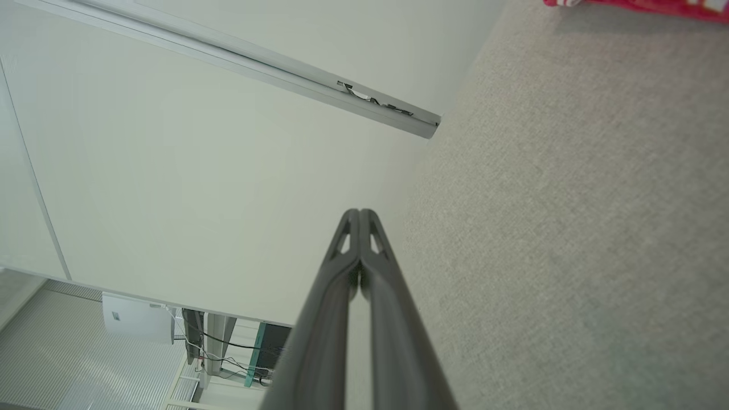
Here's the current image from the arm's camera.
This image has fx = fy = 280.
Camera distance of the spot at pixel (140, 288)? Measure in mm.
approximately 1069 mm
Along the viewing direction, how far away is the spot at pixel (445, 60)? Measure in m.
approximately 0.595 m
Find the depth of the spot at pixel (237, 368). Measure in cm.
approximately 151.7 cm
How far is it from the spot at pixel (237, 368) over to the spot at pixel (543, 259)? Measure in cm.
approximately 181.4 cm
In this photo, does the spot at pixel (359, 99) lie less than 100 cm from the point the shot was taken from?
yes
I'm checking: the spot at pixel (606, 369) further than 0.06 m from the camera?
yes
